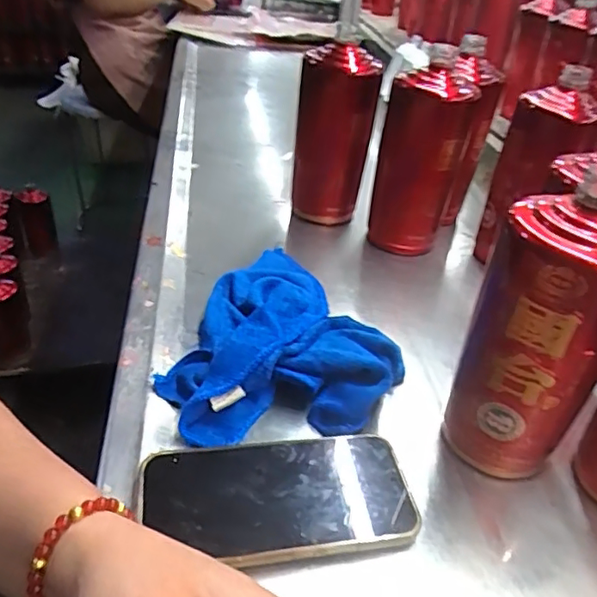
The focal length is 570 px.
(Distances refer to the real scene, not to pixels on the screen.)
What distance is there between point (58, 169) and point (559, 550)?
2050mm

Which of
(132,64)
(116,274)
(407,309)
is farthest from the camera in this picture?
(116,274)

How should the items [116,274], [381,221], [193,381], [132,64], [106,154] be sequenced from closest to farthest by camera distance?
[193,381]
[381,221]
[132,64]
[116,274]
[106,154]

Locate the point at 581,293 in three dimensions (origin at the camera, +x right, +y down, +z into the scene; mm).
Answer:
(139, -2, 275)

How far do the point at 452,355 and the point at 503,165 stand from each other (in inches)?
8.61

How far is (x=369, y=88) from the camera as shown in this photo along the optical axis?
1.857 ft

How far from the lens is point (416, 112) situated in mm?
554

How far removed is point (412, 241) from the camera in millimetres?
588

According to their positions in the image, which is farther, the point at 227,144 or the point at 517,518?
the point at 227,144

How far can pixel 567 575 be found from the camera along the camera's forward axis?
0.319 metres

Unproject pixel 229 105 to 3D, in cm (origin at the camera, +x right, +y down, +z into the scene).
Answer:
(-15.5, -43.3, 128.6)

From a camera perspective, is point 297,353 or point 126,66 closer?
point 297,353

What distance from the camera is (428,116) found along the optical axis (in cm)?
54.4

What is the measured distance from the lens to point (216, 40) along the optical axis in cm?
118.9

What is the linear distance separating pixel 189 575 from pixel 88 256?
1.617m

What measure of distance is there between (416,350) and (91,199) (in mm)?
1740

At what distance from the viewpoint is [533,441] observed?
0.341m

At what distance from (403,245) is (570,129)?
0.186 meters

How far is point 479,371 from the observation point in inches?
13.46

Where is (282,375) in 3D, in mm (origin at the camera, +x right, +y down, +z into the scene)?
(-11, 55, 398)

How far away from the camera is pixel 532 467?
358 mm

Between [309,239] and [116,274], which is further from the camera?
[116,274]

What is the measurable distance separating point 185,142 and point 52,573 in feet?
2.302
